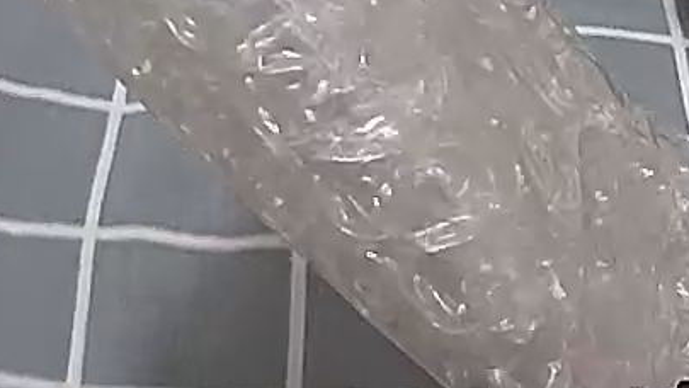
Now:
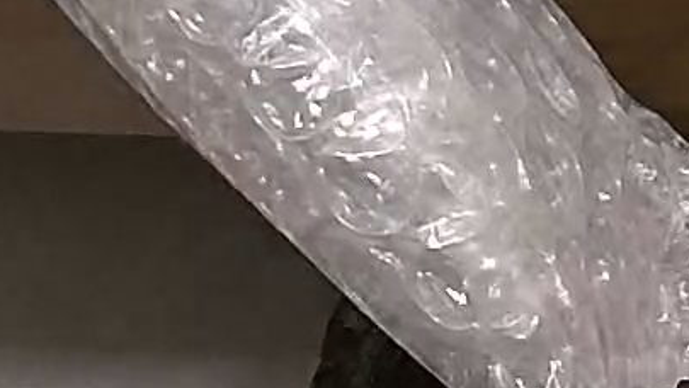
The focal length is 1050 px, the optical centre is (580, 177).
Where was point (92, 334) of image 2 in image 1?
out of view
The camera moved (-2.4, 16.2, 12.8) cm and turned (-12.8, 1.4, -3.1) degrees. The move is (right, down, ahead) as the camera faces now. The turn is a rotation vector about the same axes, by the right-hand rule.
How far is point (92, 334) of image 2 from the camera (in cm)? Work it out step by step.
In image 1: out of view, so can't triangulate
Estimated depth ≈ 52.0 cm
